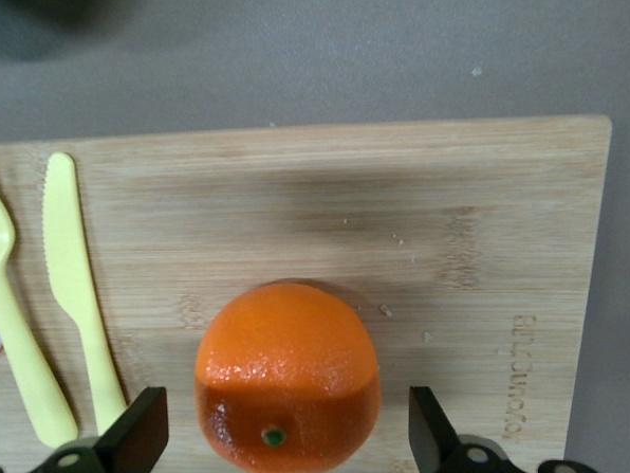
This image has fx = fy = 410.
What's the depth to the spot at pixel (469, 126)?
Options: 6.4 in | 3.7 in
Answer: 6.4 in
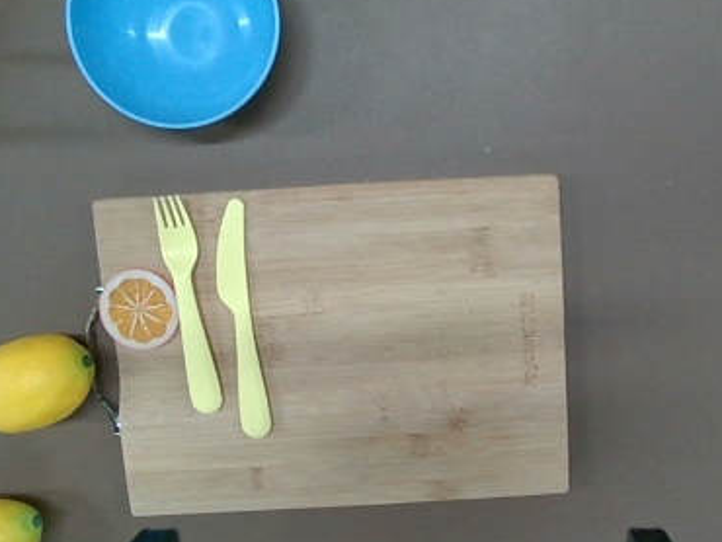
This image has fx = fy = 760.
What's the depth to the spot at pixel (16, 47)?
Options: 22.0 in | 13.0 in
Answer: 22.0 in
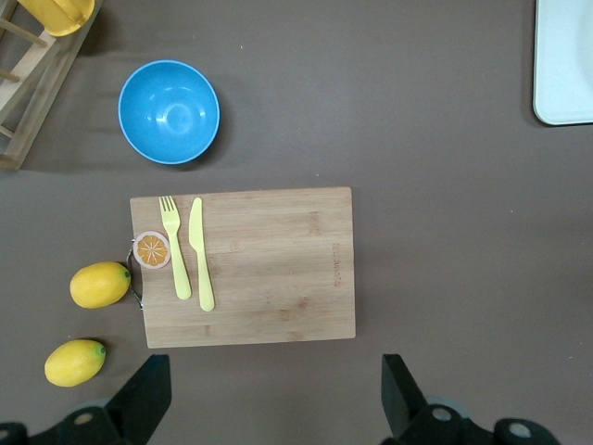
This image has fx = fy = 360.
What's the depth to the spot at pixel (575, 336)?
Options: 23.1 in | 14.1 in
Answer: 23.1 in
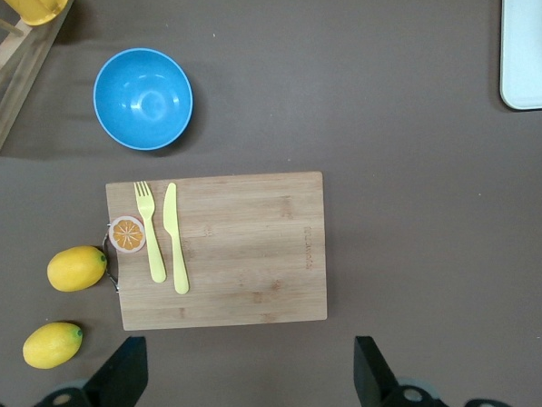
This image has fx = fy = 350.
What's the depth to the spot at pixel (221, 20)?
Options: 44.3 in | 95.6 in | 20.5 in | 9.5 in
Answer: 20.5 in
